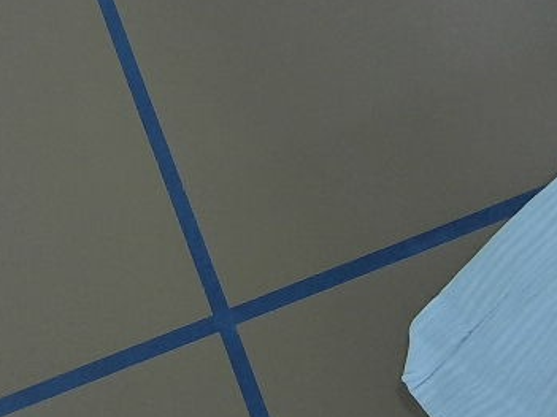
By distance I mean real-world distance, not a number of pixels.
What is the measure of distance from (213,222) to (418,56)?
168mm

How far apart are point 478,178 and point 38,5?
306 mm

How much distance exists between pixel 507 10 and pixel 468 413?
0.250 metres

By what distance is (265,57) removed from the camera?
0.472 m

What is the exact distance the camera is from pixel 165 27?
1.562 ft

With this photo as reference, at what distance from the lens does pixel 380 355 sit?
0.433m

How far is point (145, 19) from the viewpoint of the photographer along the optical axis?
477 millimetres

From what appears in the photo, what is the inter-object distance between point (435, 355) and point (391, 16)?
0.213 m

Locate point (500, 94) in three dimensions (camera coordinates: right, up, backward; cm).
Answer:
(13.8, 7.2, -46.9)

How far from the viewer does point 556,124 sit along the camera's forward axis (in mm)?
465

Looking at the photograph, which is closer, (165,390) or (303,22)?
(165,390)

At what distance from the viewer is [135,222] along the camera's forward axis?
44.7cm

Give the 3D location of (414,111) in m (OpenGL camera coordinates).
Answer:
(0.085, 0.061, -0.465)

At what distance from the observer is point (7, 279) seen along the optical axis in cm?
43.8

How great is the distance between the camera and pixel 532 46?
0.476m

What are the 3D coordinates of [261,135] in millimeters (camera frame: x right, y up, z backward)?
(-11, 46, -461)

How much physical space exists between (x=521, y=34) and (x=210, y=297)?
258mm

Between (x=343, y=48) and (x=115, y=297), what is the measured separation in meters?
0.212

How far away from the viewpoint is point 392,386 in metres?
0.430

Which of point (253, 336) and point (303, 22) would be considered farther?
point (303, 22)
